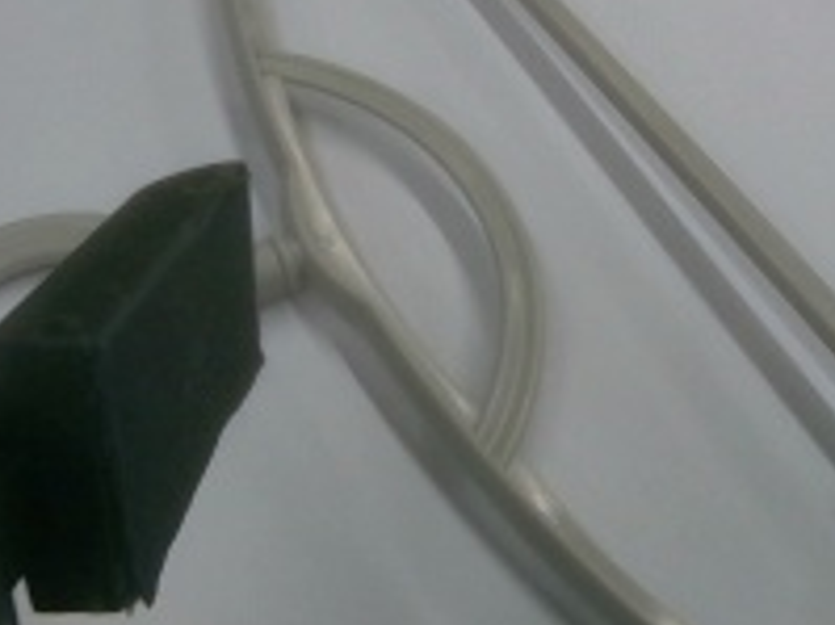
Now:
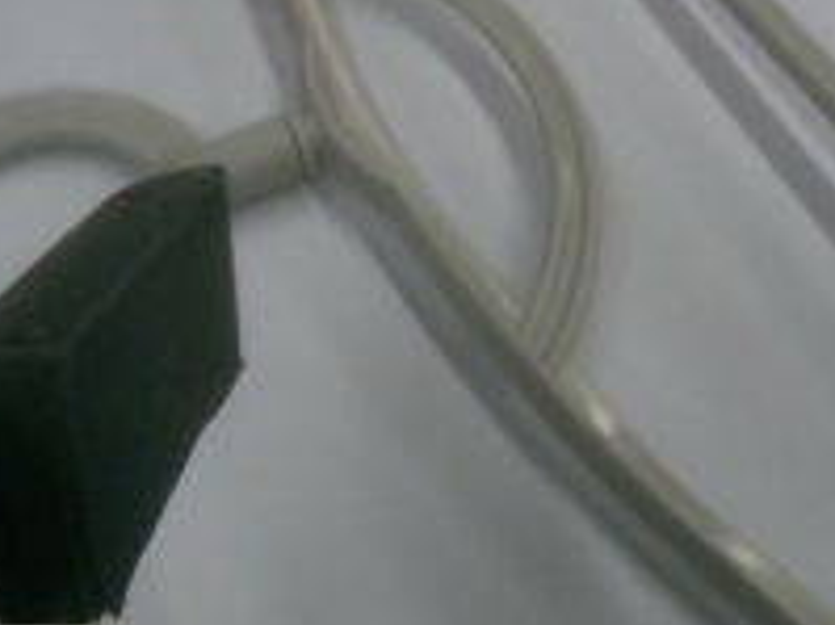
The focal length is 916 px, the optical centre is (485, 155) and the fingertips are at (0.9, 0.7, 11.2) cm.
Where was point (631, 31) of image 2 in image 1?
[571, 166]
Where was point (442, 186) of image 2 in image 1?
[406, 302]
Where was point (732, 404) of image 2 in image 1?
[659, 496]
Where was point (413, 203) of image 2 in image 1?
[381, 315]
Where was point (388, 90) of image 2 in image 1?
[358, 215]
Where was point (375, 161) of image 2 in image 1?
[348, 278]
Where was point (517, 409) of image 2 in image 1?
[476, 501]
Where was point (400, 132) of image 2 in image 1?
[369, 252]
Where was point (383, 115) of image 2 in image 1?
[355, 238]
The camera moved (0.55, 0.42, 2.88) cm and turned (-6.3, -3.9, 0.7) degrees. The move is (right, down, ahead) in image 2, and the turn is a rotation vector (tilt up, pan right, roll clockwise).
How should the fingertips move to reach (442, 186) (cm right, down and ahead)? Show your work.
In image 1: (406, 302)
Lens distortion: small
Without the rotation = (406, 302) rotated by (6.3, 3.9, -0.7) degrees = (470, 200)
Shift in x = 470 - 442 = 28 px
Pixels from centre = 470 - 485 = -15 px
Depth = (focal length * move right - pixels from centre * move ahead) / shift = (916 * 0.55 - (-15) * 2.88) / 28 = (503.8 - (-43.2)) / 28 = 547 / 28 = 19.5 cm
Right of the camera = (x - centre x) * depth / focal length = (442 - 485) * 19.5 / 916 = -0.9 cm
Down from the camera = (y - centre y) * depth / focal length = (186 - 155) * 19.5 / 916 = 0.7 cm
Offset = (right, down, depth) - fingertips = (-0.9, 0.7, 19.5) - (0.9, 0.7, 11.2) = (-1.8, 0.0, 8.3) cm
Between the fingers? no
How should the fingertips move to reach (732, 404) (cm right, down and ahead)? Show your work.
In image 1: (659, 496)
Lens distortion: small
Without the rotation = (659, 496) rotated by (6.3, 3.9, -0.7) degrees = (721, 387)
Shift in y = 387 - 404 = -17 px
Pixels from centre = 387 - 155 = 232 px
Depth = (focal length * move down - pixels from centre * move ahead) / shift = (916 * 0.42 - 232 * 2.88) / (-17) = (384.72 - 668.16) / (-17) = -283.44 / (-17) = 16.7 cm
Right of the camera = (x - centre x) * depth / focal length = (732 - 485) * 16.7 / 916 = 4.5 cm
Down from the camera = (y - centre y) * depth / focal length = (404 - 155) * 16.7 / 916 = 4.5 cm
Offset = (right, down, depth) - fingertips = (4.5, 4.5, 16.7) - (0.9, 0.7, 11.2) = (3.6, 3.8, 5.5) cm
Between the fingers? no
